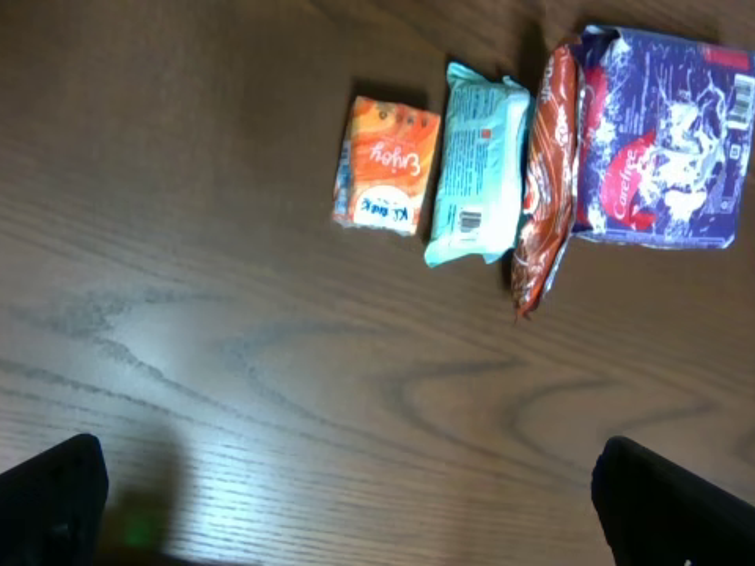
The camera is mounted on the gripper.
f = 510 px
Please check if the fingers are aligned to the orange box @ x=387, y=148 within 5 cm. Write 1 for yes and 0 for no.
1

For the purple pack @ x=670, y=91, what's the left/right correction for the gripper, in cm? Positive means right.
19.5

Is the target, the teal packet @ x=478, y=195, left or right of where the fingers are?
right

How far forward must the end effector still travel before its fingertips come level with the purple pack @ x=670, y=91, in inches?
10.1

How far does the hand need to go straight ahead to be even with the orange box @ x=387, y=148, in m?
0.232

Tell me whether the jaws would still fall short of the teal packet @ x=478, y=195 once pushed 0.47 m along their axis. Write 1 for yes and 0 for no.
0

